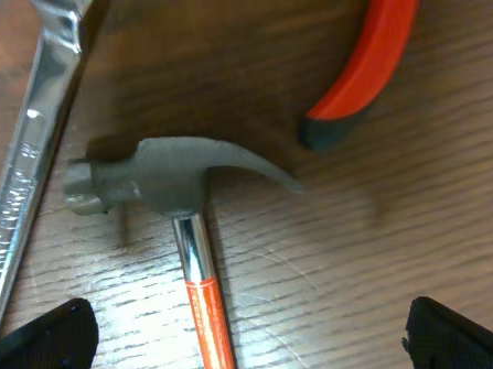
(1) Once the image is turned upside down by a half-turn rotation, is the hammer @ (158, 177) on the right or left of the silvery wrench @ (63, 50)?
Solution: left
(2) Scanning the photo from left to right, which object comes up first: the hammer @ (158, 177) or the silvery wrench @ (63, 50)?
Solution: the silvery wrench
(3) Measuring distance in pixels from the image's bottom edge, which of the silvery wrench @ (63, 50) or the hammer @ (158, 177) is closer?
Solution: the hammer
